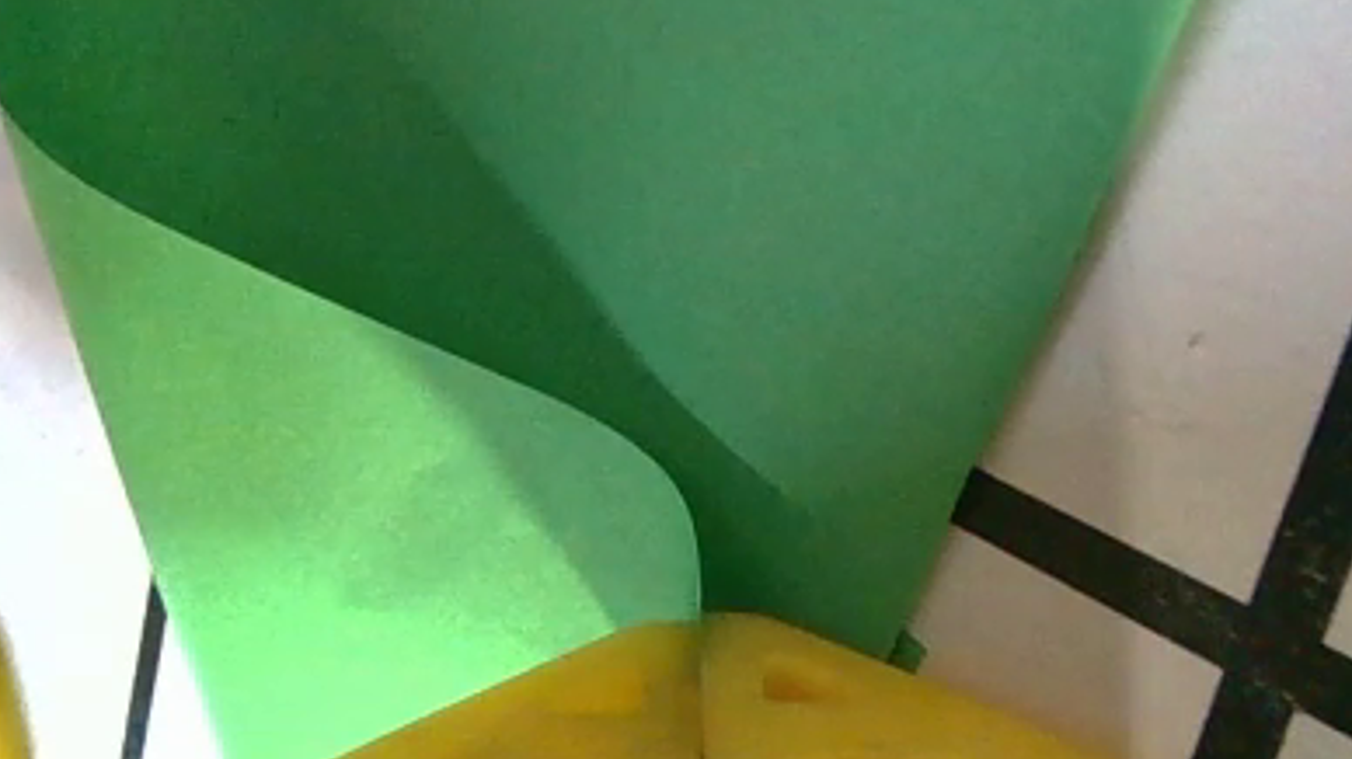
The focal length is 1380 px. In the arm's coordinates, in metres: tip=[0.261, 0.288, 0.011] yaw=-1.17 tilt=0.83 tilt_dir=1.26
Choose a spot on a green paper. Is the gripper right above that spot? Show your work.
Green paper: pixel (580, 36)
Where the gripper would land: (732, 682)
Gap right in the image ~ -0.010 m
Gap up in the image ~ 0.046 m
Image right, in the arm's axes = (cos(yaw), sin(yaw)) = (cos(-1.17), sin(-1.17)) = (0.390, -0.921)
Image up, in the arm's axes = (-sin(yaw), cos(yaw)) = (0.921, 0.390)
Move = gap right * image right + gap up * image up = -0.010 * (0.390, -0.921) + 0.046 * (0.921, 0.390) = (0.038, 0.027) m
Target = tip + move = (0.261, 0.288) + (0.038, 0.027) = (0.299, 0.315) m
Length of the move = sqrt(0.038**2 + 0.027**2) = 0.047 m
Lined up (within 0.02 m)? 0.047 >= 0.02, so no
